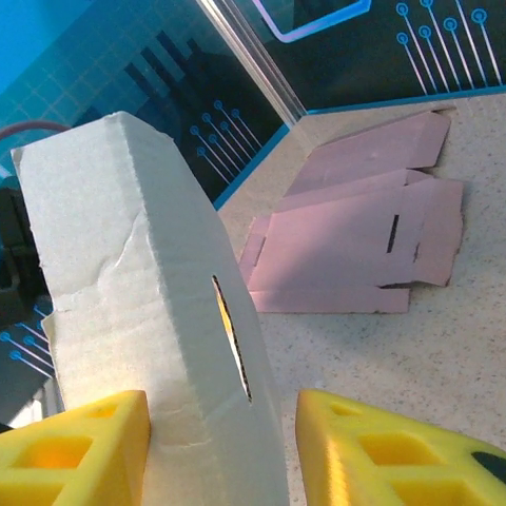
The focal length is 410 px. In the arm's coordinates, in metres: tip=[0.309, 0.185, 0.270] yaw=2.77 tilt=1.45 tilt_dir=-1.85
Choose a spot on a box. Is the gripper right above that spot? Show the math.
Box: at (162, 306)
Where the gripper would land: below the image
Error right in the image ≈ 0.000 m
Error up in the image ≈ 0.017 m
Image right, in the arm's axes = (cos(yaw), sin(yaw)) = (cos(2.77), sin(2.77)) = (-0.932, 0.363)
Image up, in the arm's axes = (-sin(yaw), cos(yaw)) = (-0.363, -0.932)
Move = error right * image right + error up * image up = 0.000 * (-0.932, 0.363) + 0.017 * (-0.363, -0.932) = (-0.006, -0.016) m
New position = tip + move = (0.309, 0.185) + (-0.006, -0.016) = (0.303, 0.169) m
Distance to move = sqrt((-0.006)^2 + (-0.016)^2) = 0.017 m
Lined up (within 0.02 m)? 0.017 < 0.02, so yes
